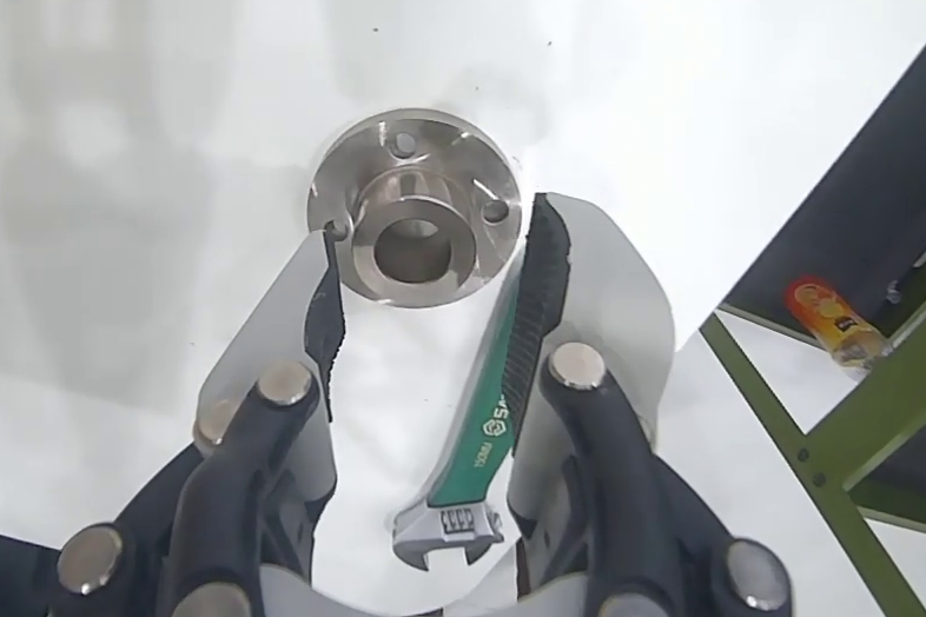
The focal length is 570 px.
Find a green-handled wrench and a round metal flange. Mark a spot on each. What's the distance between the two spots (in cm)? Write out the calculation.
Green-handled wrench: at (450, 515), depth ≈ 20.8 cm
Round metal flange: at (418, 196), depth ≈ 12.7 cm
Offset across the image ≈ 11.1 cm
Depth offset = 20.8 − 12.7 = 8.1 cm
Distance = √(offset across the image² + depth offset²) = √(11.1² + 8.1²) = 13.7 cm
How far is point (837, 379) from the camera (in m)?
1.012
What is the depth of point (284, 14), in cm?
12.7
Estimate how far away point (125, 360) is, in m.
0.180
